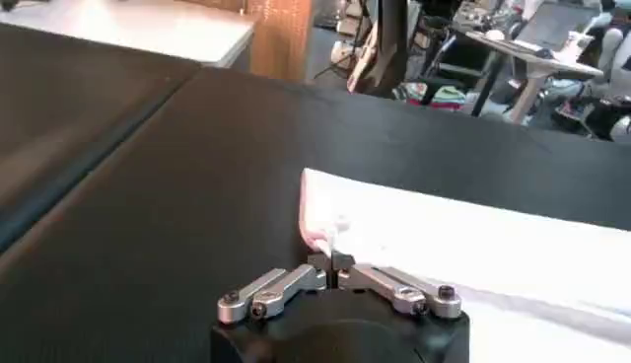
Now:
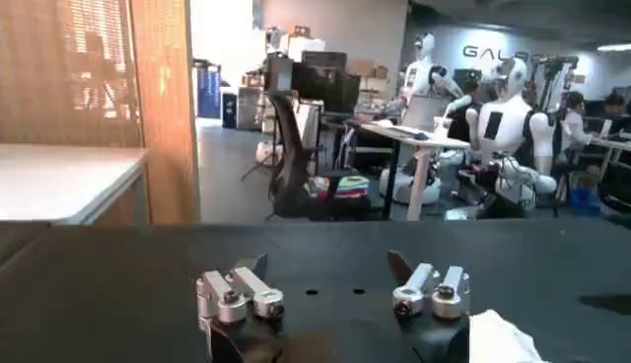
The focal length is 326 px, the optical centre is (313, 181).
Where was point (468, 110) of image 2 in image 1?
[611, 31]
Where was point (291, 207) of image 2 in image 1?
hidden
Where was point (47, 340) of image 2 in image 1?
[250, 157]
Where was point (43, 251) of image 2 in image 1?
[208, 84]
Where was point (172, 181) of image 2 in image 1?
[275, 58]
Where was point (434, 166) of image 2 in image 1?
[541, 94]
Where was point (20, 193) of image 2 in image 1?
[162, 34]
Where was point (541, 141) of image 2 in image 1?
out of view
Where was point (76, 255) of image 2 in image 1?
[239, 94]
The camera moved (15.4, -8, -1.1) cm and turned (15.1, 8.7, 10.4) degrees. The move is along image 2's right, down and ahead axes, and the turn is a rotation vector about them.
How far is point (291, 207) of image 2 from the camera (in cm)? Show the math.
Match in image 1: hidden, so can't triangulate
Depth ~ 174.8 cm
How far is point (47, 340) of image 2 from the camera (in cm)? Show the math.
Match in image 1: (250, 157)
Lens distortion: small
Corrected for the turn = (250, 157) rotated by (-15.1, -8.7, -10.4) degrees = (199, 262)
Shift in x = 199 - 47 = 152 px
Pixels from centre = 199 - 313 = -114 px
Depth = (focal length * move right - pixels from centre * move ahead) / shift = (326 * 15.4 - (-114) * (-1.1)) / 152 = (5020.4 - 125.4) / 152 = 4895 / 152 = 32.2 cm
